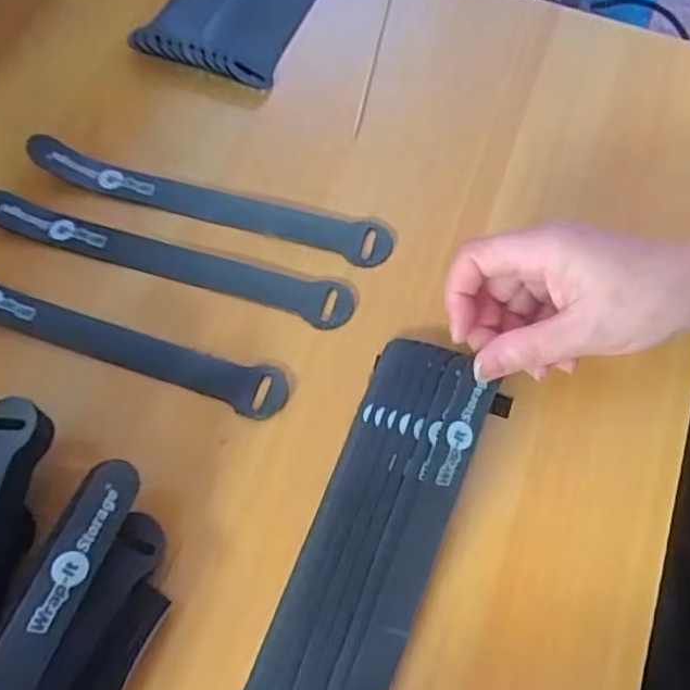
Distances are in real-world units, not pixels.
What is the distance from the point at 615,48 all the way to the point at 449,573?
34.6 cm

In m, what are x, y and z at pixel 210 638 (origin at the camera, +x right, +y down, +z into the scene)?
(-0.059, 0.130, 0.309)

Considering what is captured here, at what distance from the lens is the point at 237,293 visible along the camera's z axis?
373 millimetres

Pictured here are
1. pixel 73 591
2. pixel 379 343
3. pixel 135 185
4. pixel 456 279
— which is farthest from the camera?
pixel 135 185

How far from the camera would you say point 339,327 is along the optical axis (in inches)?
14.16

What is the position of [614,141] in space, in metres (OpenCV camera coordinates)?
(0.169, -0.127, 0.418)

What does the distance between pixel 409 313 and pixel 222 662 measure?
187 millimetres

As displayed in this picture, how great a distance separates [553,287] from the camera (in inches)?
11.93

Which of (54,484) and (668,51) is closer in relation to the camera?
(54,484)

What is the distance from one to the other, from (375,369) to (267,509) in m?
0.085

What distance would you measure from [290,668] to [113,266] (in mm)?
226

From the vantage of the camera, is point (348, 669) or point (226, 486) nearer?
point (348, 669)

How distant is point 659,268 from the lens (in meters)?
0.294

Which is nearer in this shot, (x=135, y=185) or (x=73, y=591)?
(x=73, y=591)

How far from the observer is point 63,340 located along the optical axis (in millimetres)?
370

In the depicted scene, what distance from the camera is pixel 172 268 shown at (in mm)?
383

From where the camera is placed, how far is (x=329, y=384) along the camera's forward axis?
34.6cm

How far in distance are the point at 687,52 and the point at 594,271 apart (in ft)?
0.782

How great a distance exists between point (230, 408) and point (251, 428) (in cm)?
1.5

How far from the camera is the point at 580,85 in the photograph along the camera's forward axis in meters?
0.429

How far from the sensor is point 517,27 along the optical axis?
1.423 feet

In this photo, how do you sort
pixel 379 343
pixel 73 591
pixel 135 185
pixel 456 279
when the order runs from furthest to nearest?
pixel 135 185, pixel 379 343, pixel 456 279, pixel 73 591

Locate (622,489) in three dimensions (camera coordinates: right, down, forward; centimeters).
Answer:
(13.3, 6.9, 31.7)
